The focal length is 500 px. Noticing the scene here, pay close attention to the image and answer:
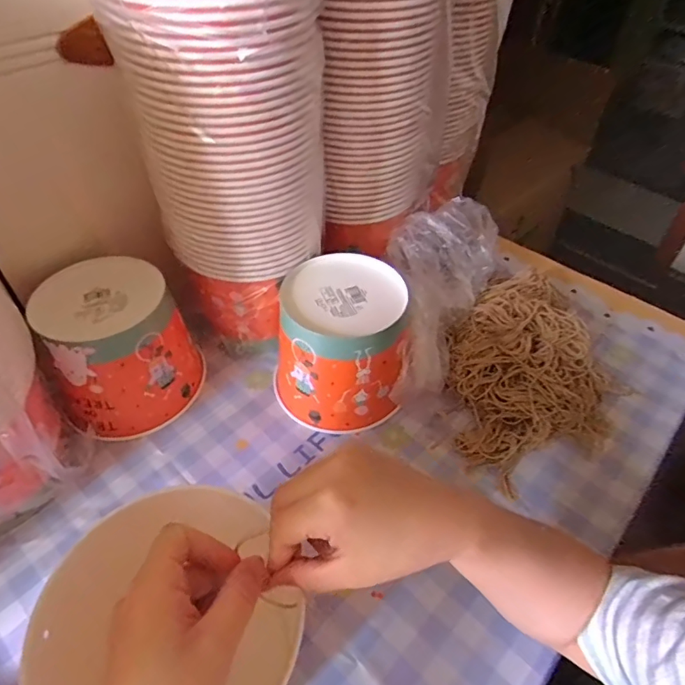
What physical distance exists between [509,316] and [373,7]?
1.132 ft

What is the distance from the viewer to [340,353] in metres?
0.478

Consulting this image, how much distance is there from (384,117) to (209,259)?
0.766ft

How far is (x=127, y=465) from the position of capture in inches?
20.45

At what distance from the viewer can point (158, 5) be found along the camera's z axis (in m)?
0.341

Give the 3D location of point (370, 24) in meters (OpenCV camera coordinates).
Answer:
(0.025, -0.288, 0.450)

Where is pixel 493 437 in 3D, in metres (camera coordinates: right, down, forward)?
(0.163, 0.102, 0.535)

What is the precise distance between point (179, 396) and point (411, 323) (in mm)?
266

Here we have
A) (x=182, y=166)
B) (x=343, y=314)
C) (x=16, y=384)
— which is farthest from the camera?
(x=343, y=314)

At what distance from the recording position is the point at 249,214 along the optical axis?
46.0cm

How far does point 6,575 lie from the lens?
1.457ft

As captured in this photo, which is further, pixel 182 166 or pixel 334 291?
pixel 334 291

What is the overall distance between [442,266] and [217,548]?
44.4 centimetres

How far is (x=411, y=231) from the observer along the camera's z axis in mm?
609

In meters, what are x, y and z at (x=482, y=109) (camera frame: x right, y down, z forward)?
(0.198, -0.330, 0.702)

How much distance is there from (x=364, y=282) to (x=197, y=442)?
9.86 inches

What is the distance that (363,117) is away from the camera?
511mm

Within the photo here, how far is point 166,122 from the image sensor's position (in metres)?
0.407

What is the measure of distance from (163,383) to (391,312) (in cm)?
25.1

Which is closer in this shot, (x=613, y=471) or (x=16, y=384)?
(x=16, y=384)

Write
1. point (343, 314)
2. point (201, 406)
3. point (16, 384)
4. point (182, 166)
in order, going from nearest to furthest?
point (16, 384), point (182, 166), point (343, 314), point (201, 406)

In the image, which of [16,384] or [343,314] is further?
[343,314]

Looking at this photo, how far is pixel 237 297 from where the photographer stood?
547 millimetres
